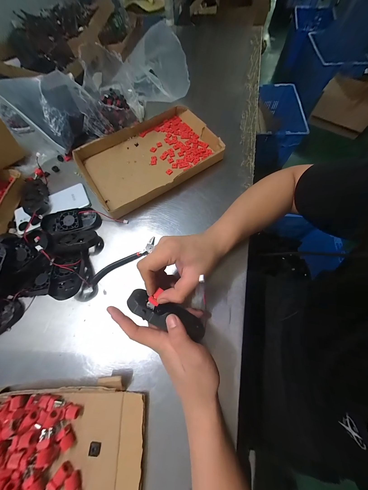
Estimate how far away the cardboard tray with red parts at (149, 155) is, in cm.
41.1
